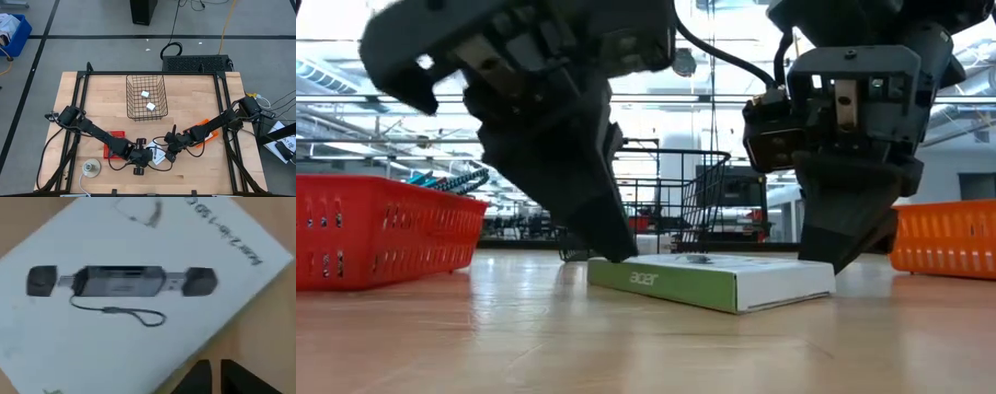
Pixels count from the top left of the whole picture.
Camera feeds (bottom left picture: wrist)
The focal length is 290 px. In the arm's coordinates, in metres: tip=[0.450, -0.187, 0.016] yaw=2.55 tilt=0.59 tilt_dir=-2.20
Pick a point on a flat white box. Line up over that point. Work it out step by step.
Flat white box: pixel (120, 296)
Going straight down, the gripper lands at: (208, 371)
Error right in the picture ≈ -0.037 m
Error up in the picture ≈ 0.030 m
Picture right, in the arm's axes = (cos(yaw), sin(yaw)) = (cos(2.55), sin(2.55)) = (-0.830, 0.558)
Picture up, in the arm's axes = (-sin(yaw), cos(yaw)) = (-0.558, -0.830)
Move = error right × picture right + error up × picture up = -0.037 × (-0.830, 0.558) + 0.030 × (-0.558, -0.830) = (0.014, -0.046) m
Goal = tip + move = (0.450, -0.187) + (0.014, -0.046) = (0.464, -0.233) m
Length of the move = √(0.014² + (-0.046)²) = 0.048 m
Lined up before moving (within 0.02 m)? 0.048 ≥ 0.02, so no
